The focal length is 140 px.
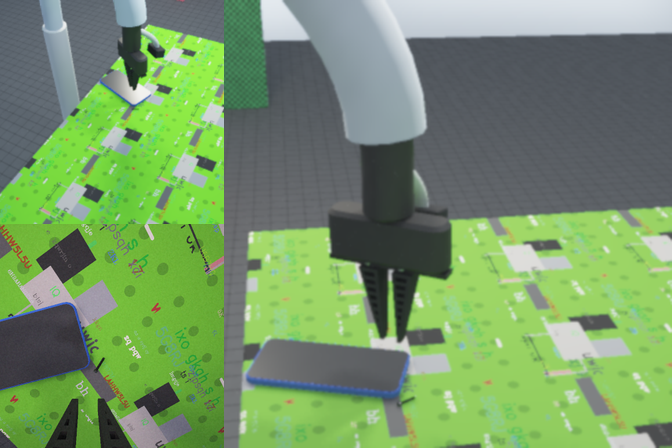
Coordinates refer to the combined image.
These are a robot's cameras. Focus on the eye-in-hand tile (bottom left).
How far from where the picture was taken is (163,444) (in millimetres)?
215

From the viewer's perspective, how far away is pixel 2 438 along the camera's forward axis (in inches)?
33.95

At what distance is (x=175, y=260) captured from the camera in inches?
6.21

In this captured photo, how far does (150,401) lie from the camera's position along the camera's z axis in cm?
19.3

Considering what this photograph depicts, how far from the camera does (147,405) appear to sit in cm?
19.4

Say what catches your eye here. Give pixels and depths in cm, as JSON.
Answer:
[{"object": "bolt", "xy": [99, 365], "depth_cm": 16.3}, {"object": "phone", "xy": [13, 351], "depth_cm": 13.3}]

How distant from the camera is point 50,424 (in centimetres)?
17.1

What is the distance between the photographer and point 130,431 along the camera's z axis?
199 mm
